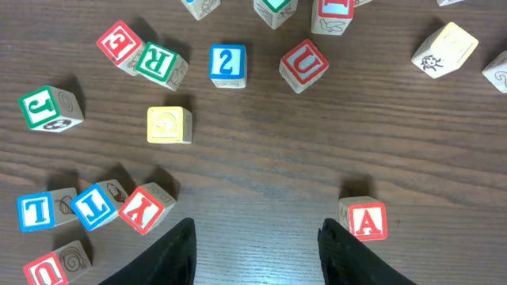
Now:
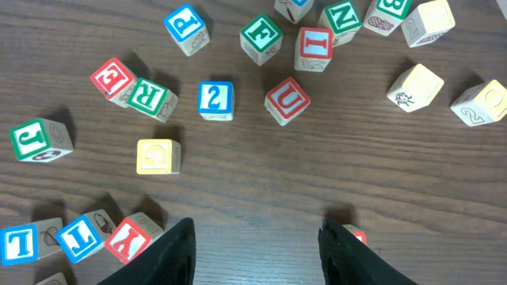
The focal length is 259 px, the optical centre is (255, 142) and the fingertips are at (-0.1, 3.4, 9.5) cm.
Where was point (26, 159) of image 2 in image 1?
[37, 128]
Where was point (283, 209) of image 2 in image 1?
[298, 180]
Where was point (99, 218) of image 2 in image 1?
[112, 187]
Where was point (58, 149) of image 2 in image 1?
[68, 118]
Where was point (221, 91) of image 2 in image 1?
[234, 55]
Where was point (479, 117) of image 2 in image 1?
out of view
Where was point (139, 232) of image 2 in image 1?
[151, 201]
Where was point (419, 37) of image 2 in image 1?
out of view
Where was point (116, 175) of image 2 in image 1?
[127, 145]
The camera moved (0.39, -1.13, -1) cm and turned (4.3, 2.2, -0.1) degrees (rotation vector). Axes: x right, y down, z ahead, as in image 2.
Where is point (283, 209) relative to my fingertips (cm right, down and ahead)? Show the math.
In image 1: (298, 180)
Lens distortion: small
Without the rotation = (298, 180) rotated by (-4.3, -2.2, 0.1) degrees = (288, 200)
Parallax in y = 200 − 209 = -9 px, too small to triangulate
Depth by eye ≈ 24.9 cm
Right of the camera = (x − centre x) × depth ÷ focal length = (283 − 255) × 24.9 ÷ 259 = 2.7 cm
Down from the camera = (y − centre y) × depth ÷ focal length = (209 − 142) × 24.9 ÷ 259 = 6.4 cm
From the fingertips = (right, down, depth) − fingertips = (2.7, 6.4, 24.9) − (-0.1, 3.4, 9.5) = (2.8, 3.0, 15.4) cm
Would closing now pinch that exact spot? no
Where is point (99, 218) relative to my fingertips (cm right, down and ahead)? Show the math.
In image 1: (112, 187)
Lens distortion: small
Without the rotation = (112, 187) rotated by (-4.3, -2.2, 0.1) degrees = (96, 208)
Parallax in y = 208 − 218 = -10 px
Pixels from centre = 208 − 142 = 66 px
Depth = (focal length × move down − pixels from centre × move ahead) ÷ parallax = (259 × (-1.13) − 66 × (-1)) ÷ (-10) = (-292.67 − (-66)) ÷ (-10) = -226.67 ÷ (-10) = 22.7 cm
Right of the camera ≈ -13.9 cm
Down from the camera ≈ 6.7 cm
From the fingertips = (right, down, depth) − fingertips = (-13.9, 6.7, 22.7) − (-0.1, 3.4, 9.5) = (-13.8, 3.3, 13.2) cm
Would closing now pinch that exact spot? no
